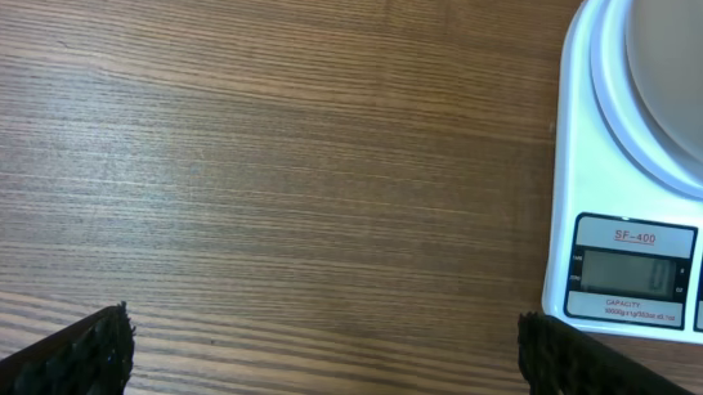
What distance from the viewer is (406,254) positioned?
0.23m

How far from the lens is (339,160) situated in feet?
0.76

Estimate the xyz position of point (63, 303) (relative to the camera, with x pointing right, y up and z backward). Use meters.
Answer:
(-0.148, -0.054, -0.209)

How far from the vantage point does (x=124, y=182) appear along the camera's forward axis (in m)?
0.22

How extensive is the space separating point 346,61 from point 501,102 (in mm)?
93

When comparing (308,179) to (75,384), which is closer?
(75,384)

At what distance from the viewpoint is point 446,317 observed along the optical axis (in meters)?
0.23

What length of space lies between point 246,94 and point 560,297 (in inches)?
7.85

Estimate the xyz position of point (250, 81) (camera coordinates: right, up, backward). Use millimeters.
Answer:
(-57, 65, -230)

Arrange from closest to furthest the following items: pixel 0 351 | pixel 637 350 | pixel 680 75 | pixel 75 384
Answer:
pixel 75 384 < pixel 680 75 < pixel 0 351 < pixel 637 350

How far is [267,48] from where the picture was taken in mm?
232

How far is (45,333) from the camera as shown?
0.21m

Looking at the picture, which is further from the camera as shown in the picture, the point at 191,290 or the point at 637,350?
the point at 637,350

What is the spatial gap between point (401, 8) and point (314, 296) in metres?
0.17

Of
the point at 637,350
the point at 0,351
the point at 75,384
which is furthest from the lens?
the point at 637,350

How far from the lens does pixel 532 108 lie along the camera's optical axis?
0.25m

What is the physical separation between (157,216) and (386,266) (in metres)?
0.12

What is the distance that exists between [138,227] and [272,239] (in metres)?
0.07

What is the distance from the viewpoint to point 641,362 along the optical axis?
240 millimetres

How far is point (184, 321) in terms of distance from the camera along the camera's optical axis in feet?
0.71

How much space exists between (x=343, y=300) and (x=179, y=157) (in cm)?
11.7

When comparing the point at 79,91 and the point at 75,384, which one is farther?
the point at 79,91

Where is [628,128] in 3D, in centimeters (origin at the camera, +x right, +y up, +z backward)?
(13.9, 3.5, -21.2)
